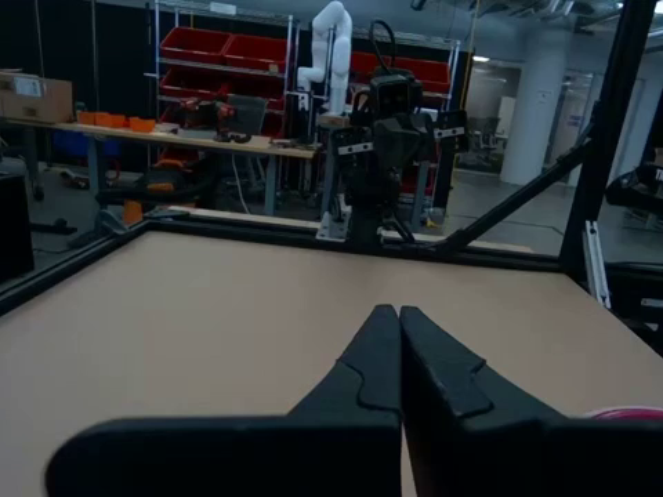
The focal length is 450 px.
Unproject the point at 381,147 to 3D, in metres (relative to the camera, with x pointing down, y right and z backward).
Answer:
(-0.129, 0.065, -0.568)

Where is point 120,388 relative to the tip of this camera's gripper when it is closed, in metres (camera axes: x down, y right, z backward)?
(0.097, -0.195, -0.279)

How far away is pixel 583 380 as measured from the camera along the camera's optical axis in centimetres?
44.7

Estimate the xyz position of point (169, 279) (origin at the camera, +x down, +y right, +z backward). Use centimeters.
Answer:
(4.1, -21.3, -61.1)

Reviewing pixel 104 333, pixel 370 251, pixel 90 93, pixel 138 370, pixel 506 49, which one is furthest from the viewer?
pixel 506 49

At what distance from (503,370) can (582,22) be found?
522.6cm

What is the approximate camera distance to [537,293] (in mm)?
680

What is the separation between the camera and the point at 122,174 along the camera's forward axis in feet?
12.10

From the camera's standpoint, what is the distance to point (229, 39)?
3.70 meters

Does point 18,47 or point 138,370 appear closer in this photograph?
point 138,370

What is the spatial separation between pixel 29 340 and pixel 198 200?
9.136 ft

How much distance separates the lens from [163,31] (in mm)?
3959

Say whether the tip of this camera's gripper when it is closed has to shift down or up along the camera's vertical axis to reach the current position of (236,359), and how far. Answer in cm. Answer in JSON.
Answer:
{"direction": "down", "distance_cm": 8.7}

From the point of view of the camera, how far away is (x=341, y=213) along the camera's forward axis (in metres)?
0.82

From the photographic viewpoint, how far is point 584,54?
4472mm

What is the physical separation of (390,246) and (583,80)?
16.026 ft

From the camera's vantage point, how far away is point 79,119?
3331 millimetres

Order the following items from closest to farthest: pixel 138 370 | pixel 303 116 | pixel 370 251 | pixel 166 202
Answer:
pixel 138 370, pixel 370 251, pixel 166 202, pixel 303 116

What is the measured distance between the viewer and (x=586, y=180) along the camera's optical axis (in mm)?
720

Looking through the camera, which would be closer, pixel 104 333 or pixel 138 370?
pixel 138 370

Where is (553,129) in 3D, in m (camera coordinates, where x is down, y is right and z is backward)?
(-1.262, 2.341, -4.536)

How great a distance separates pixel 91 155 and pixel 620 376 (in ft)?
11.93

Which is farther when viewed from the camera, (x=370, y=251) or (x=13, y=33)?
(x=13, y=33)

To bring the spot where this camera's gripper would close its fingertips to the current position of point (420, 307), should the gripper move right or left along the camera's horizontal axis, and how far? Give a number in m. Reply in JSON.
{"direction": "right", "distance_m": 0.101}

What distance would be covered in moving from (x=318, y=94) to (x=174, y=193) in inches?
46.75

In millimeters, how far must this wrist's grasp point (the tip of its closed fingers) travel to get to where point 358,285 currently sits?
542

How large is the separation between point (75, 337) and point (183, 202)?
2.72 metres
